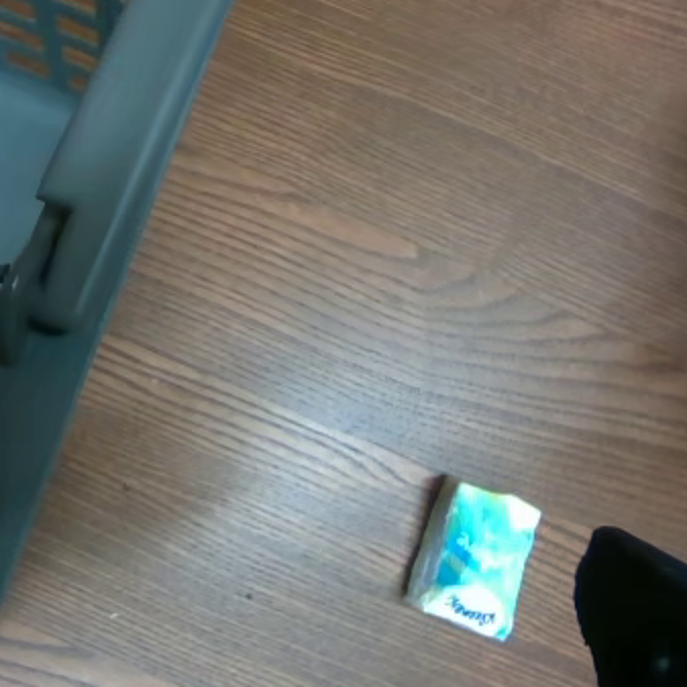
- Tell me how wide the green packet at (476,545) is. In meters, please.
- 0.054 m.
- Give the depth of the green packet at (476,545) relative to the camera. In meters, please.
- 0.352 m.
